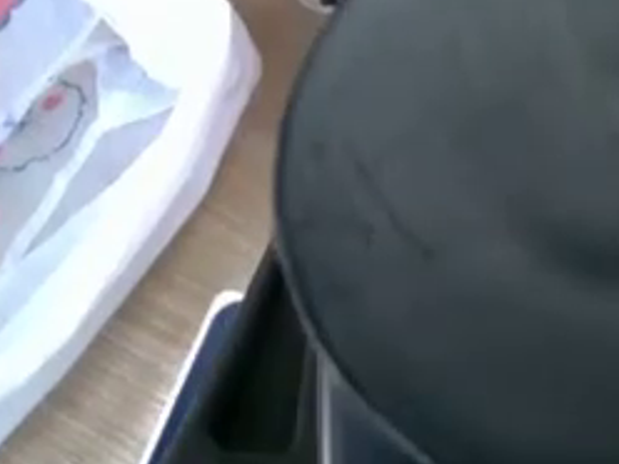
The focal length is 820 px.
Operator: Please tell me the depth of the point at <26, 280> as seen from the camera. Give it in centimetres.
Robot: Looks like 42.2 centimetres.
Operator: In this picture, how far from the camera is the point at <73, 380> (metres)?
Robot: It's 0.391 metres away.
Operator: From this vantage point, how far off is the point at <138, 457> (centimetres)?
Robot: Close to 36.2 centimetres.
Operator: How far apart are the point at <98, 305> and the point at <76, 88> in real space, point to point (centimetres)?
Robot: It's about 17.5 centimetres.
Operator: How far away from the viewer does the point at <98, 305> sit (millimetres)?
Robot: That's 368 millimetres.
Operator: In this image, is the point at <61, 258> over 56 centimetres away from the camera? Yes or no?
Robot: No.
